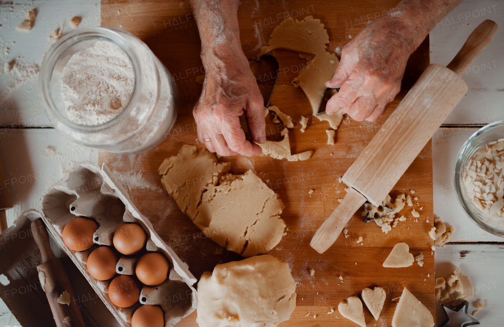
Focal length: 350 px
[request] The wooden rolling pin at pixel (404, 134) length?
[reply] close to 41.5 cm
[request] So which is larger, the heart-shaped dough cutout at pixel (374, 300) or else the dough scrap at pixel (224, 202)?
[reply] the dough scrap
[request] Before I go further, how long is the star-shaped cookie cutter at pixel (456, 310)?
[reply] Best guess, 6.2 cm.
